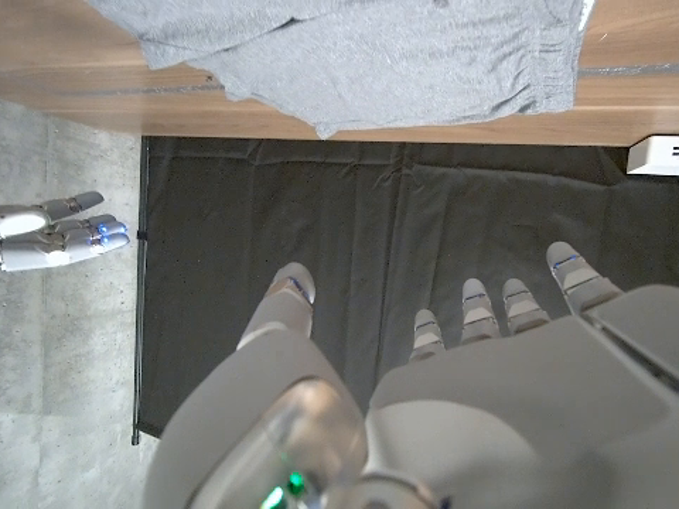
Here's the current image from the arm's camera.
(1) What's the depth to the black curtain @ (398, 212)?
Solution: 681 millimetres
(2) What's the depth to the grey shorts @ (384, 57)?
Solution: 366 millimetres
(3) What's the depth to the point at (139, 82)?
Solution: 615 millimetres
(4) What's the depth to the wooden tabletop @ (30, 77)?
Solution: 678 millimetres
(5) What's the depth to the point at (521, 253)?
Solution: 573 millimetres
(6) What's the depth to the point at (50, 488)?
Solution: 1018 millimetres
